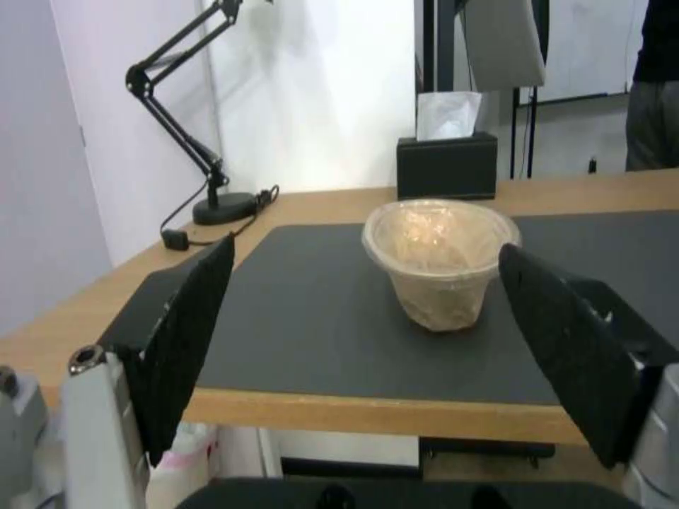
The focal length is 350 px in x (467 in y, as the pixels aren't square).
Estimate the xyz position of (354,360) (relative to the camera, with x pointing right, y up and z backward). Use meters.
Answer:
(0.015, -0.073, -0.319)

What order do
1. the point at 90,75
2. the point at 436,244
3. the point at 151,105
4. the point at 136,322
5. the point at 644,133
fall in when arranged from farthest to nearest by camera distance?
1. the point at 644,133
2. the point at 90,75
3. the point at 151,105
4. the point at 436,244
5. the point at 136,322

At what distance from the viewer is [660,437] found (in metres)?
0.07

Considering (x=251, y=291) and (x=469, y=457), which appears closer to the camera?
(x=251, y=291)

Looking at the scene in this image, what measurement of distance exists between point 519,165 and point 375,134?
2189 mm

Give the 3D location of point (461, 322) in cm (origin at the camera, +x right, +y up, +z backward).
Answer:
(11.5, -4.7, -32.1)

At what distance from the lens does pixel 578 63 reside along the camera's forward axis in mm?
2362

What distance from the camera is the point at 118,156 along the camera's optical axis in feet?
3.16

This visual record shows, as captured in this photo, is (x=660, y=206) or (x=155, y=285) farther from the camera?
(x=660, y=206)

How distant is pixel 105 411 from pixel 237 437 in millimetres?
1181

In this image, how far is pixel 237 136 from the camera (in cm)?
92.4

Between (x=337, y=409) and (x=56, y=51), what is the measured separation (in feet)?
3.49

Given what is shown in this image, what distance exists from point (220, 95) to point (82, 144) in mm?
416

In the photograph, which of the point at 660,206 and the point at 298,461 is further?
the point at 298,461

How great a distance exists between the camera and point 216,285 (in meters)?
0.11

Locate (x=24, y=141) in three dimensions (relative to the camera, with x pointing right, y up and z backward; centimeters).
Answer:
(-73.8, 20.2, -79.8)

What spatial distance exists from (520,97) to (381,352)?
267.5cm

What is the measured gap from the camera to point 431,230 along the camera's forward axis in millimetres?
417

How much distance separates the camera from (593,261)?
417 mm

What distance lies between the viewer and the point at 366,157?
87.3 cm

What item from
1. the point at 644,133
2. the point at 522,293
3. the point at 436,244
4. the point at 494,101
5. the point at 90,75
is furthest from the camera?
the point at 494,101

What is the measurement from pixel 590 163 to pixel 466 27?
1464 mm

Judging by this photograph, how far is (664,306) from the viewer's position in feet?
1.08
